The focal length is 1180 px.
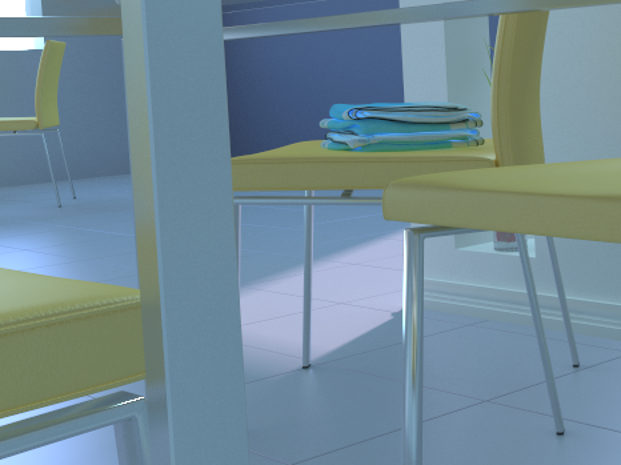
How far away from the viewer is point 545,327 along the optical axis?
7.13 ft

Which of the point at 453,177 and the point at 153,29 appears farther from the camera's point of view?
the point at 453,177

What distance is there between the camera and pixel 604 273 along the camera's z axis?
206 cm

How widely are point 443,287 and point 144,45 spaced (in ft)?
6.59

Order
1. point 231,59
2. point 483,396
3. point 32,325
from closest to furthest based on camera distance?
point 32,325, point 483,396, point 231,59

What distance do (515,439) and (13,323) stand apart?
1.08 m

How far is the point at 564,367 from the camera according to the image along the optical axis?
1891 mm

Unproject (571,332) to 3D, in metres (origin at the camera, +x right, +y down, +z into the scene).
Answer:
(0.42, 0.16, 1.87)

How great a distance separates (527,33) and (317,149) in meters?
0.38

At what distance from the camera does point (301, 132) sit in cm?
639

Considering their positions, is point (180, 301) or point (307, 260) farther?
point (307, 260)

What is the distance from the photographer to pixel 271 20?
255 inches

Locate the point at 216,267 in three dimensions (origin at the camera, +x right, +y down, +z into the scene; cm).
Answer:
(-3, 1, 43)

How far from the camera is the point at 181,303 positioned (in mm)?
422

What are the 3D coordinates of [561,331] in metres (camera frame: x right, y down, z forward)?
(0.46, 0.18, 2.14)

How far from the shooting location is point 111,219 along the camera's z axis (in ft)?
14.9

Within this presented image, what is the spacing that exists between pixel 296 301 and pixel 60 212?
2478 millimetres

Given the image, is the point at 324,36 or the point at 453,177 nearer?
the point at 453,177

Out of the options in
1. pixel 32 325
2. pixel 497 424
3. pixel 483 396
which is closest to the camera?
pixel 32 325

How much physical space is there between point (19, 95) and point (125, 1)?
6.20m

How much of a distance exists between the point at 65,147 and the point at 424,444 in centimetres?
529

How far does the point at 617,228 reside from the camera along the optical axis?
0.93 m

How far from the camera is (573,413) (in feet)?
5.38
